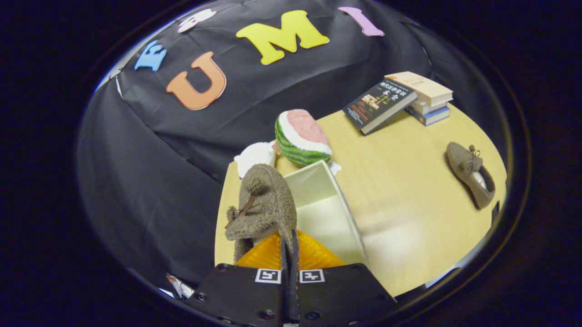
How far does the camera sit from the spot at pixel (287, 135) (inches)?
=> I'd estimate 16.2 inches.
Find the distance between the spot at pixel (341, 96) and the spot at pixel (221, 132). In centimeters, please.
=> That's roughly 66.0 centimeters.
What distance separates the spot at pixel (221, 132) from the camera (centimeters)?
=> Somewhere near 69.4 centimeters.
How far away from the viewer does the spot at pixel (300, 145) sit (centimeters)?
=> 39.2 centimeters from the camera.
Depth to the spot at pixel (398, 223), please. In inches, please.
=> Its depth is about 9.4 inches.
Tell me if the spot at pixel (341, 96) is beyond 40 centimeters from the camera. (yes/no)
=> Yes
